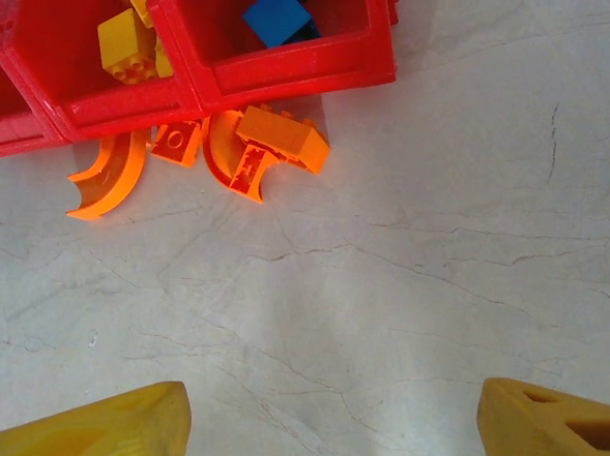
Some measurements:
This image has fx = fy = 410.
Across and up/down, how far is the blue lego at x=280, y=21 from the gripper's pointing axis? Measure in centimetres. To line the gripper up with the blue lego at x=280, y=21 in its own frame, it should move 3.1 cm to the left and 8.9 cm up.
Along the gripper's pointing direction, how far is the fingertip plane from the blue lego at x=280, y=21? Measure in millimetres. The blue lego at x=280, y=21 lies ahead of the gripper tips, along the gripper axis, by 213 mm.
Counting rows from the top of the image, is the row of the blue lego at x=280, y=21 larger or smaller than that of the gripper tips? The row number is smaller for the blue lego at x=280, y=21.
